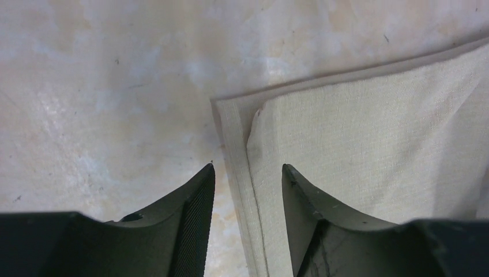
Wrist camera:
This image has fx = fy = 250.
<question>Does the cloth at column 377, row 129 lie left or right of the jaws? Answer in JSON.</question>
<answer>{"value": "right"}</answer>
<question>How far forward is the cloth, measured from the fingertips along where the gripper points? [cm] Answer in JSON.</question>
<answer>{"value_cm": 5.6}</answer>
